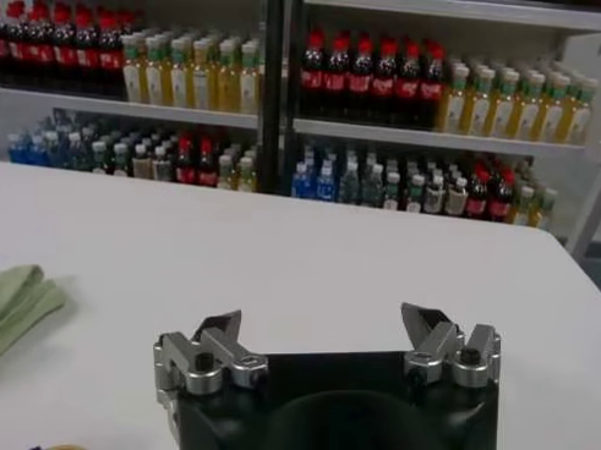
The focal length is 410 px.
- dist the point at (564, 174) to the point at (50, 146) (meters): 1.80
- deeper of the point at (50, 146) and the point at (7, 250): point at (50, 146)
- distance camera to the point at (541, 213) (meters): 1.27
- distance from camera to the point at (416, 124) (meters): 1.24
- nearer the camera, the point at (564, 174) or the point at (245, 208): point at (245, 208)
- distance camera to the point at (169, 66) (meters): 1.27
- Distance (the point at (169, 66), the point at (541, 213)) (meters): 1.26
